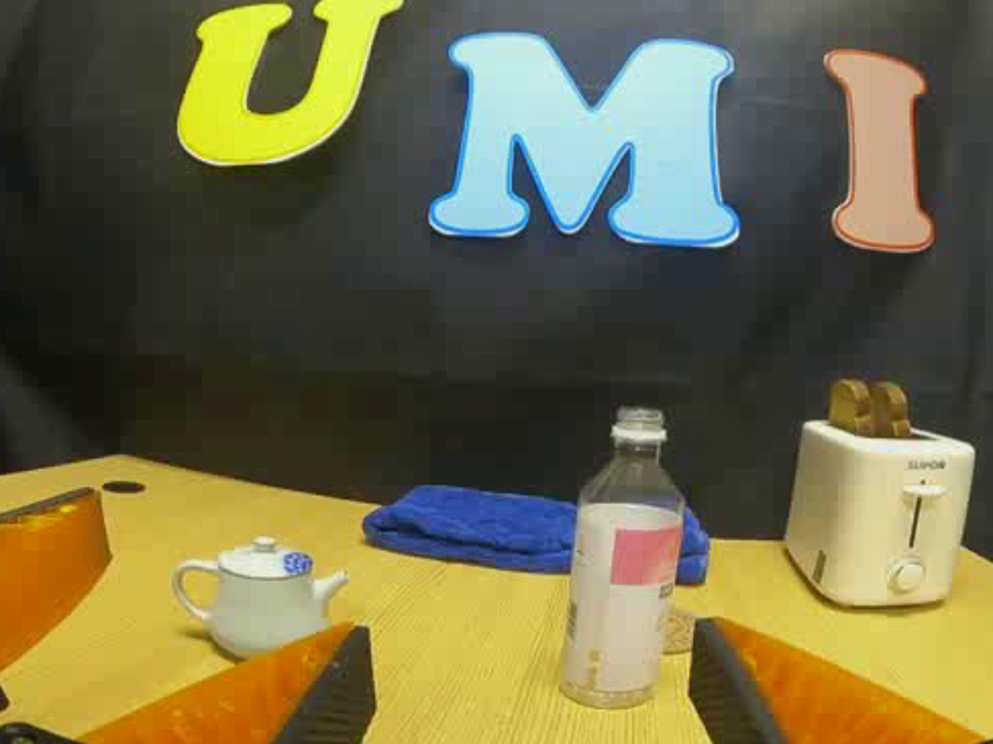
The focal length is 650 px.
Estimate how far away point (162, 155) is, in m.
0.762
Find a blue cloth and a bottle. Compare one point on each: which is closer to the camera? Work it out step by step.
Blue cloth: at (459, 524), depth: about 59.3 cm
Bottle: at (633, 504), depth: about 31.7 cm
Comparison: 31.7 < 59.3
Closer: bottle
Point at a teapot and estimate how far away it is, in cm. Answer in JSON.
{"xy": [270, 606], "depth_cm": 32.2}
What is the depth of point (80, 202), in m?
0.714
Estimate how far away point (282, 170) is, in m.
0.741
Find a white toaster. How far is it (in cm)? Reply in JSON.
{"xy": [877, 488], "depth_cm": 45.3}
